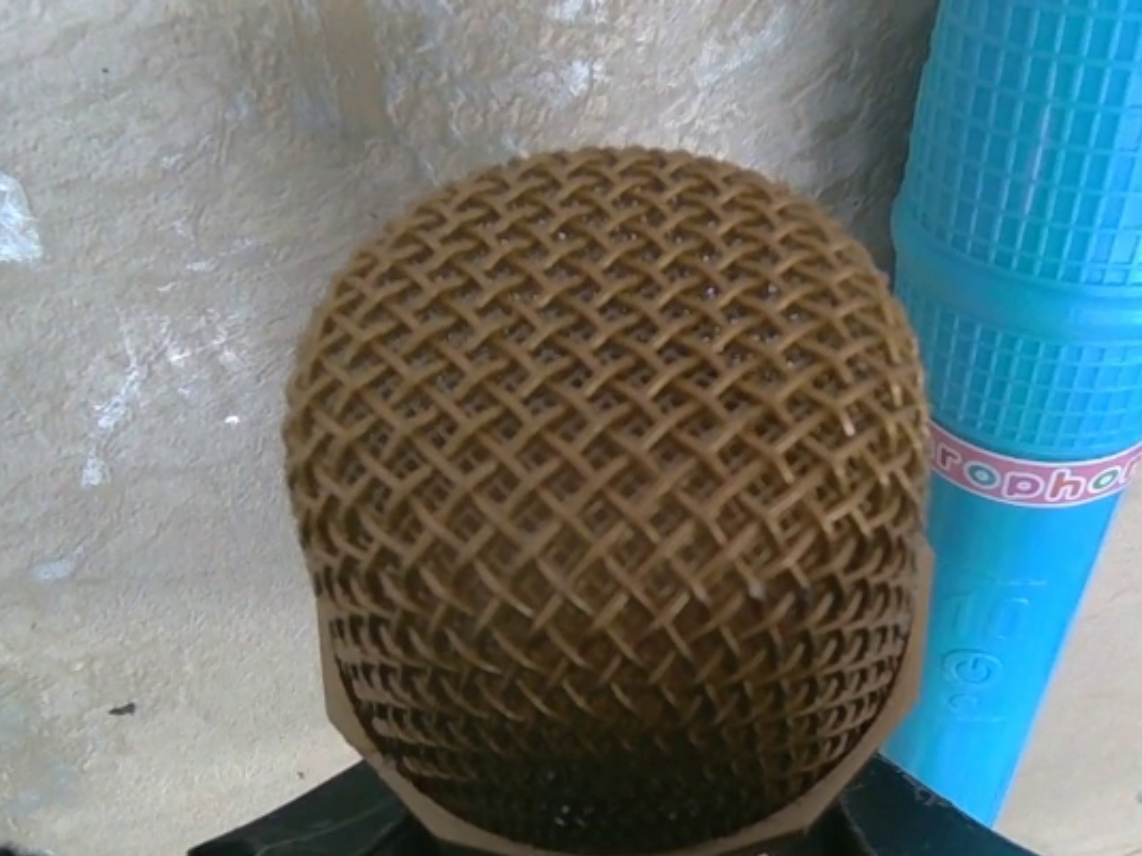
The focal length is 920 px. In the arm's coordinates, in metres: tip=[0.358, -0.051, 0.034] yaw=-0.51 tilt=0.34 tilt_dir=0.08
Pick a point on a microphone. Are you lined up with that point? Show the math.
Microphone: pixel (605, 432)
Spot straight below the gripper: (622, 577)
Offset right in the image ≈ -0.014 m
Offset up in the image ≈ 0.078 m
Image right, in the arm's axes = (cos(yaw), sin(yaw)) = (cos(-0.51), sin(-0.51)) = (0.873, -0.488)
Image up, in the arm's axes = (-sin(yaw), cos(yaw)) = (0.488, 0.873)
Move = offset right · image right + offset up · image up = -0.014 · (0.873, -0.488) + 0.078 · (0.488, 0.873) = (0.026, 0.075) m
New position = tip + move = (0.358, -0.051) + (0.026, 0.075) = (0.384, 0.024) m
Distance to move = √(0.026² + 0.075²) = 0.079 m
Lined up (within 0.02 m)? 0.079 ≥ 0.02, so no
